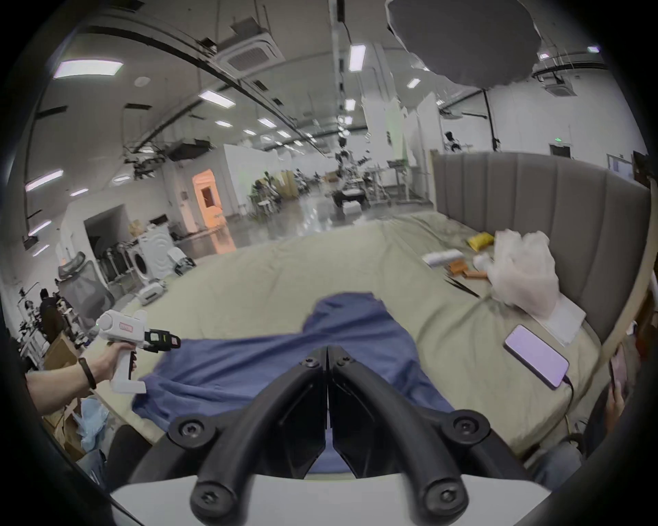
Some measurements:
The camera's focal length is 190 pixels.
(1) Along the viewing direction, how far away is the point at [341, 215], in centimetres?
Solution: It's 364.4 cm away.
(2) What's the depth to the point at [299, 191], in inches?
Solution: Looks like 268.7 in.
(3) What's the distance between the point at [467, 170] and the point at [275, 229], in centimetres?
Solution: roughly 363.4 cm
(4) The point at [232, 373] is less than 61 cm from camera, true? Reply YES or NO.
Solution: YES
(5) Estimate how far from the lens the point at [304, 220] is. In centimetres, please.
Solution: The point at [304, 220] sits about 402.4 cm away.
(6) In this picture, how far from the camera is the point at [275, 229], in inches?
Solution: 151.1 in.
